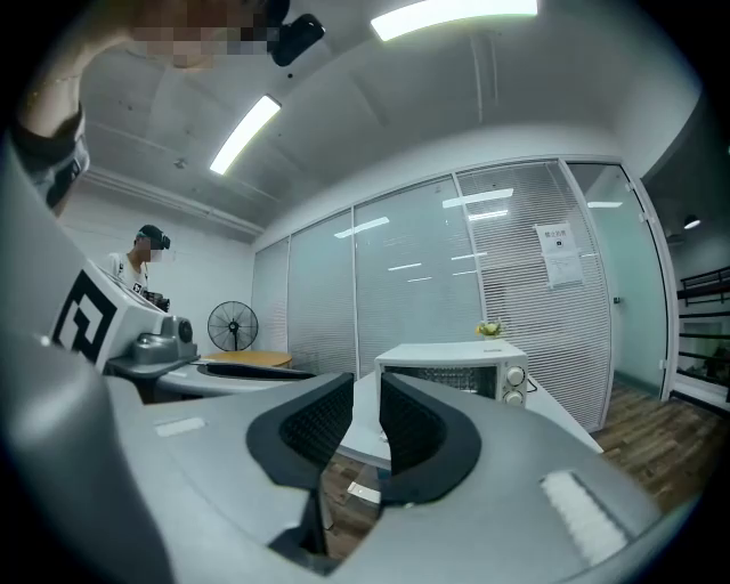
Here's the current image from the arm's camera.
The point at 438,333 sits 1.26 meters from the camera.
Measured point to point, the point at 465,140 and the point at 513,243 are 1.20 meters apart.
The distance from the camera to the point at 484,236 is 1.16 meters.
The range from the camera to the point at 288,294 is 2.23 meters.
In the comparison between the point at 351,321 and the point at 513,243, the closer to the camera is the point at 513,243.
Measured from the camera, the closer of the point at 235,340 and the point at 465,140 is the point at 465,140.
